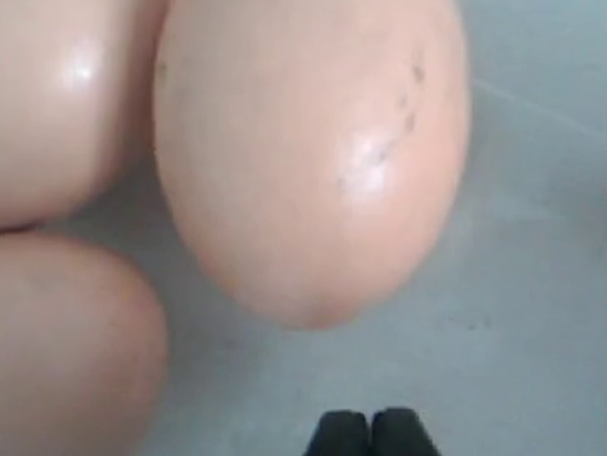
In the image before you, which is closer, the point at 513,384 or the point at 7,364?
the point at 7,364

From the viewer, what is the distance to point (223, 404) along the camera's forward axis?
146 mm

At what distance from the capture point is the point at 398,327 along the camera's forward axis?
0.454 ft

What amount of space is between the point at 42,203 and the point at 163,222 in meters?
0.033

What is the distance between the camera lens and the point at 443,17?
10.5cm

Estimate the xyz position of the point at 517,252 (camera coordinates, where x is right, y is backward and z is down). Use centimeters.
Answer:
(3.5, -13.4, 0.4)

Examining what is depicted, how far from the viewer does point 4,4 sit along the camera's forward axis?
0.113 m

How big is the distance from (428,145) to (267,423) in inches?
2.60

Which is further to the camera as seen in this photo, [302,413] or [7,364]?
[302,413]

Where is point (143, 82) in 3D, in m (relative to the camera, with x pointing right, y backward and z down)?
(-0.022, -0.117, -0.020)

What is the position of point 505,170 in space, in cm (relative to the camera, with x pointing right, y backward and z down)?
(3.3, -13.4, -1.0)

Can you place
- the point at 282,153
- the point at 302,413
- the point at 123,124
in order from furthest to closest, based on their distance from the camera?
the point at 302,413 > the point at 123,124 > the point at 282,153

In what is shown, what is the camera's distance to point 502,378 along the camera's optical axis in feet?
0.440

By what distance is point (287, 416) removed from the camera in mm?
143

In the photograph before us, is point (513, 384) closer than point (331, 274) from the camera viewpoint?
No

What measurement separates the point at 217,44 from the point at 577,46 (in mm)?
63

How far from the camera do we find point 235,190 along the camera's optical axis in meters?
0.099

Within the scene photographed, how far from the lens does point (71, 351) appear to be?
0.104 m

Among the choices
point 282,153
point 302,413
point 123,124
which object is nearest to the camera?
point 282,153

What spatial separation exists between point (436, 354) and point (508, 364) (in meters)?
0.012

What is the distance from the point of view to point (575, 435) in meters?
0.131

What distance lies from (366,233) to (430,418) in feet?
0.165
